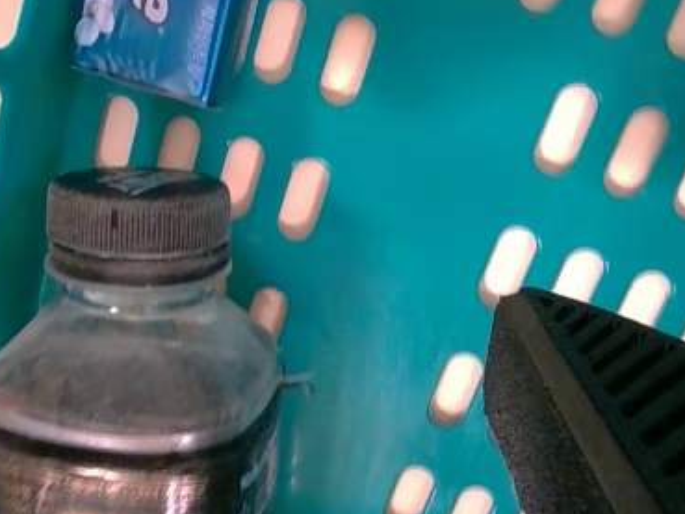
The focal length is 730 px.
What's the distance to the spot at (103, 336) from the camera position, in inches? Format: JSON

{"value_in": 5.8}

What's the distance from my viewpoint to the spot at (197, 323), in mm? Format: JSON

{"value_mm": 155}

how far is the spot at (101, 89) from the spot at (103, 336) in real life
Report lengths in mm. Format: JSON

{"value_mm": 74}

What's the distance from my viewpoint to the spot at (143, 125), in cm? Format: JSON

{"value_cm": 18.9}

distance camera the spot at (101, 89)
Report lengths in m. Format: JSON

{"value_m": 0.186}

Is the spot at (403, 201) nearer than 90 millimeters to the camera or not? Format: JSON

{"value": false}

